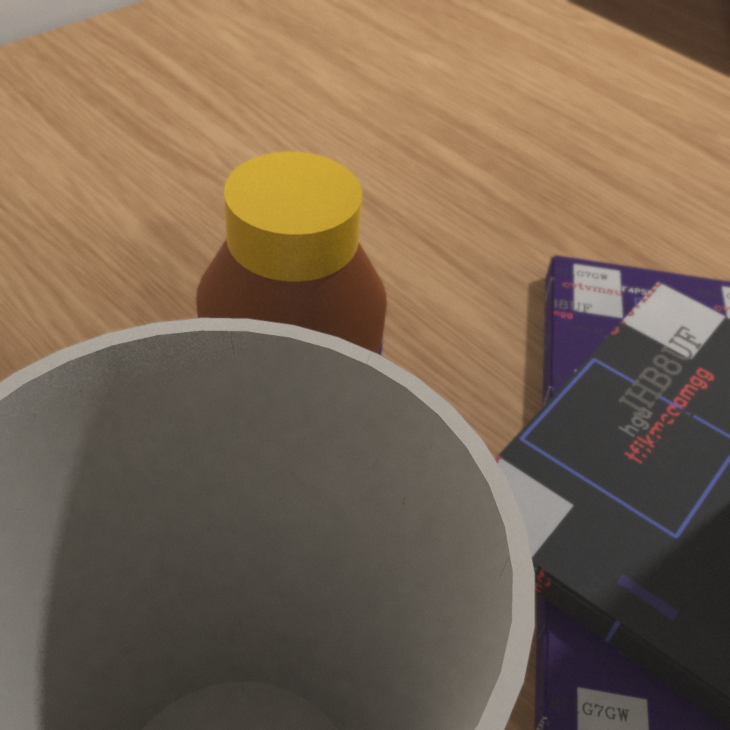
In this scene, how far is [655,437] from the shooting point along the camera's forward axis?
0.851 feet

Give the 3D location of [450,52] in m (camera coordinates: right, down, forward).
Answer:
(0.043, -0.158, 0.451)

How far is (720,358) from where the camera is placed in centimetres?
28.4

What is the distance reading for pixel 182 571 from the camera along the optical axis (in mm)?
188

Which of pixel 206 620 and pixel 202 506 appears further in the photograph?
pixel 206 620

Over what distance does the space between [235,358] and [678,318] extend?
19.0 cm

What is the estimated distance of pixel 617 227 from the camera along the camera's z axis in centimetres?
36.1

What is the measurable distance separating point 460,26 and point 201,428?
37.0 centimetres

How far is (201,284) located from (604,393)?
127mm

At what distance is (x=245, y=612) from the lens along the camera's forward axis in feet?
0.660

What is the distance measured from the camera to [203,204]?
1.159 ft

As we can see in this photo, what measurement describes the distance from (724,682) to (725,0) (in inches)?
95.42

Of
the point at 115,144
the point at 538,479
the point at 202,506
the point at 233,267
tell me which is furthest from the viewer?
the point at 115,144

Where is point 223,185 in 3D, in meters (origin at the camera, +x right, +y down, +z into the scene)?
(-0.058, -0.073, 0.363)

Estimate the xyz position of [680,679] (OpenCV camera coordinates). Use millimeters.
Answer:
(75, 75, 214)

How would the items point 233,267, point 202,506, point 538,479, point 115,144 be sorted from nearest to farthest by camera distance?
point 202,506
point 233,267
point 538,479
point 115,144

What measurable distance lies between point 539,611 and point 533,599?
127mm

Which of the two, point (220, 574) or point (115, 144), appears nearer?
point (220, 574)

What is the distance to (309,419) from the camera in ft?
0.525

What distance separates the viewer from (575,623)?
22.8 centimetres

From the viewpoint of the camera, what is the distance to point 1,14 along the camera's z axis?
1.444 feet
